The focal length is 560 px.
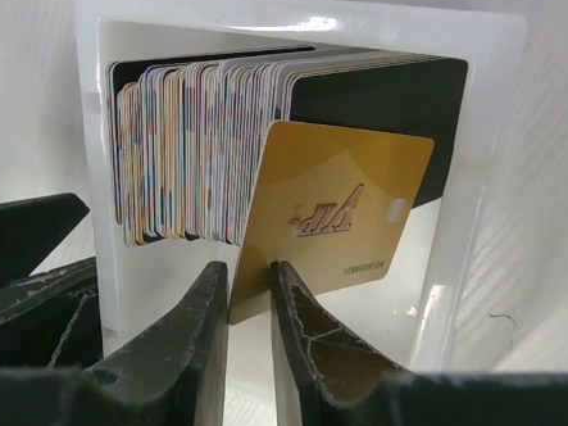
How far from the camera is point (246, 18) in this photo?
0.486ft

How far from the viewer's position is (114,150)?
0.16 m

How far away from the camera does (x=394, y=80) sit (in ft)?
0.48

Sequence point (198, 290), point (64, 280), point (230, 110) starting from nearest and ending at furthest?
point (198, 290), point (230, 110), point (64, 280)

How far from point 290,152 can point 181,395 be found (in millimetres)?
79

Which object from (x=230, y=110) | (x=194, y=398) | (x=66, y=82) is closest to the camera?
(x=194, y=398)

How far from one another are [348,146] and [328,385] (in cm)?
8.5

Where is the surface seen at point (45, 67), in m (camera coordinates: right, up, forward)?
(-0.116, 0.071, 0.261)

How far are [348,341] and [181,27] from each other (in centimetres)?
10.3

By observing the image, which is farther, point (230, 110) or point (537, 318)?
point (537, 318)

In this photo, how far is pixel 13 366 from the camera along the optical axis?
18.9 centimetres

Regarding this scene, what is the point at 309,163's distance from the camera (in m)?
0.14

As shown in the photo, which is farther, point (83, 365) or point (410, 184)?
point (83, 365)

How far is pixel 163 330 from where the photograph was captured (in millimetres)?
95

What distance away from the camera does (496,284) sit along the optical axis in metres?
0.23

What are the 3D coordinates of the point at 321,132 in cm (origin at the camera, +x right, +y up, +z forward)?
(0.9, 2.0, 13.7)

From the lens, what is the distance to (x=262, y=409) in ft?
0.99

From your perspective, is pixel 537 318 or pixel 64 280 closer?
pixel 64 280

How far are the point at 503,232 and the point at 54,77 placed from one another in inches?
8.39

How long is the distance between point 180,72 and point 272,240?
52 millimetres

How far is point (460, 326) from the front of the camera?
0.785 ft

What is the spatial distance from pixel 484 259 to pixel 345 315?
6.7 cm

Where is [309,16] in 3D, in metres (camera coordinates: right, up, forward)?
(0.006, 0.051, 0.144)
